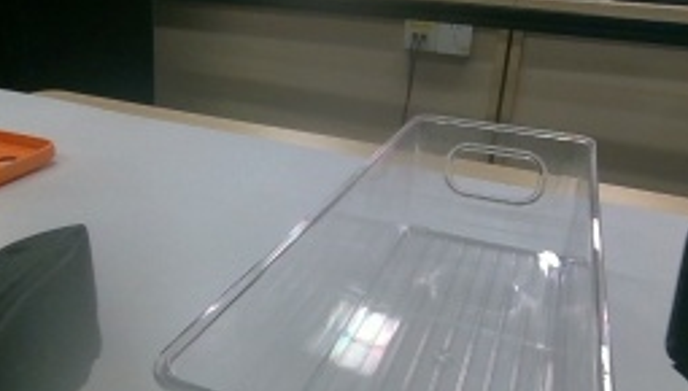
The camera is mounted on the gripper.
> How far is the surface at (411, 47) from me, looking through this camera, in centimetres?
150.1 centimetres
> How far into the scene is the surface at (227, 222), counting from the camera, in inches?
14.6 inches
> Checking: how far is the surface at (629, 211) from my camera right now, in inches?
16.4 inches
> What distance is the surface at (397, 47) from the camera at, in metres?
1.528 metres
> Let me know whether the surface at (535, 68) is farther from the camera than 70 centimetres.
yes
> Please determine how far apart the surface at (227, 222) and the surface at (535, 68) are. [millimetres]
1263 millimetres
